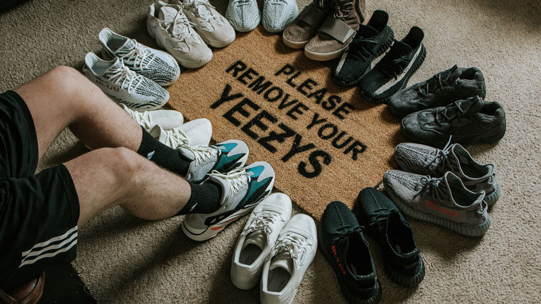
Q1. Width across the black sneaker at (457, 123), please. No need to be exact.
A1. Approximately 0.1 m.

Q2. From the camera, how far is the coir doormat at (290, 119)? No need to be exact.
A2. Approximately 1.4 m.

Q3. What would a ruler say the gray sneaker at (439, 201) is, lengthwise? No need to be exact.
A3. Approximately 0.3 m.

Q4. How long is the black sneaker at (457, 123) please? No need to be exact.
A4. Approximately 0.3 m.

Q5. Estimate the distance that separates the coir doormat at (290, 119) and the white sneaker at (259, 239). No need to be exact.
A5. Approximately 0.4 m.

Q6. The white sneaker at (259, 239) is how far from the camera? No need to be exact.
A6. Approximately 1.1 m.

